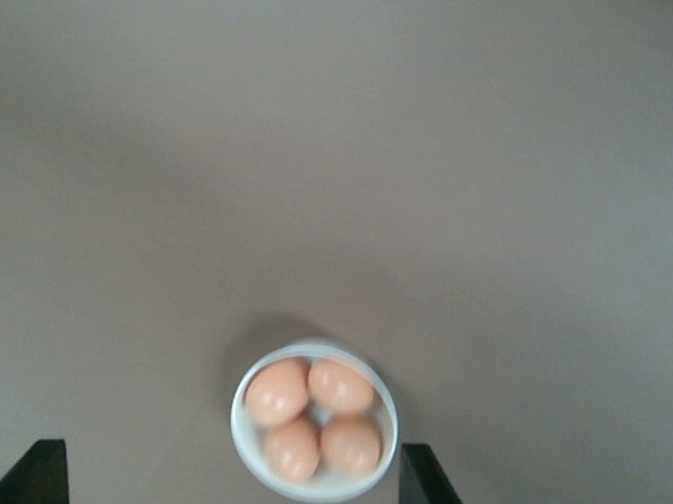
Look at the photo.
Before grasping the bowl @ (x=332, y=487), what lateral and vertical alignment move is needed? Use centimeters. Use signs: + is left and down.
-5.6, 14.8
Before grasping the orange-brown egg @ (x=276, y=396), does the gripper need to go left? Yes or no?
no
Suppose you drive the end effector forward by 43 cm. Would you still come up short of the orange-brown egg @ (x=276, y=396)? Yes or no?
no
How deep is the bowl @ (x=332, y=487) relative to the fingertips, in the gripper's pointing direction? Use centimeters.
24.3
